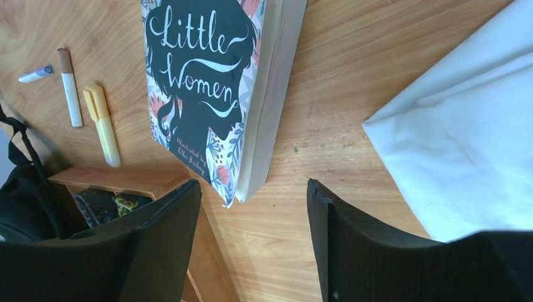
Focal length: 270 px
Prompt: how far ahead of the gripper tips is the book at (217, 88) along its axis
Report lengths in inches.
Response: 2.7 in

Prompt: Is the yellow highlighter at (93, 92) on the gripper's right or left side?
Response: left

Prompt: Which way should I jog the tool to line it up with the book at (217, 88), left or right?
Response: left

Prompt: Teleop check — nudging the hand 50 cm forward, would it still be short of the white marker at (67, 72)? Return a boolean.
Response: false

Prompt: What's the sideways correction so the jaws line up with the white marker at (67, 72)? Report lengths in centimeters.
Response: 25.3 cm left

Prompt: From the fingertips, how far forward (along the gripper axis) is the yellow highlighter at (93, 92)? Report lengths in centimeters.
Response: 17.9 cm

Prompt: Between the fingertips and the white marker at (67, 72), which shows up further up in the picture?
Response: the white marker at (67, 72)

